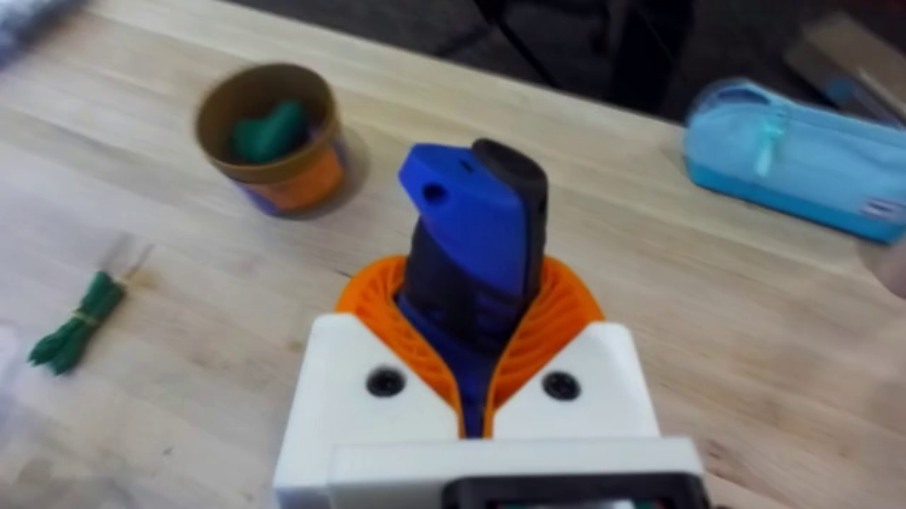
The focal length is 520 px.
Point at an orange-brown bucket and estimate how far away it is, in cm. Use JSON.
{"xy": [300, 183], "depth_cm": 50.6}
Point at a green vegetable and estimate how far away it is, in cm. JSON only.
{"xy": [78, 324], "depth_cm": 49.3}
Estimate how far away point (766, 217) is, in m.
0.534
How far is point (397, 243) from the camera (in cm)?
53.6
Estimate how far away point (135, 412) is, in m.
0.461
